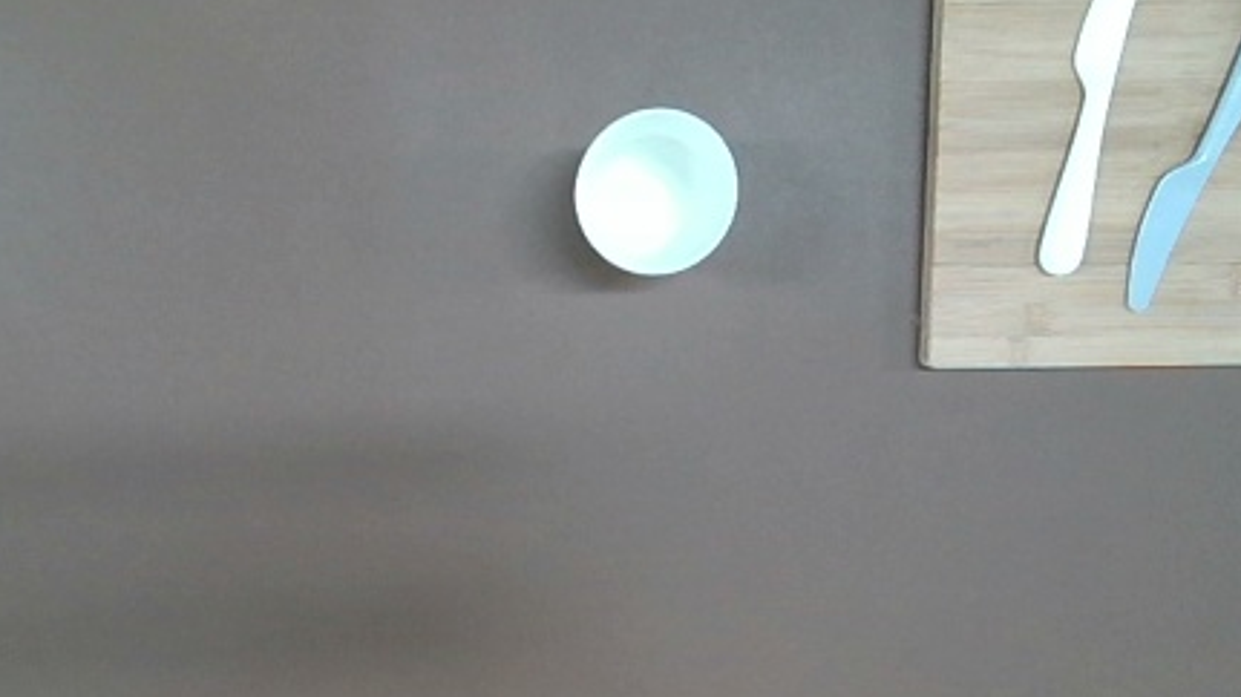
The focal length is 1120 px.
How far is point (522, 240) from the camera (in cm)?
60.4
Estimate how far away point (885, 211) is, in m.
0.596
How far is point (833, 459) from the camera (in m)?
0.621
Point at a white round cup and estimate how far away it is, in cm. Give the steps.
Position in the image: (657, 177)
Edges: (656, 108), (656, 275)
Span in pixels = 275 - 108 = 167 px
Real span: about 7.9 cm
Distance = focal length * real span / span in pixels = 1120 * 7.9 / 167 = 53.0 cm
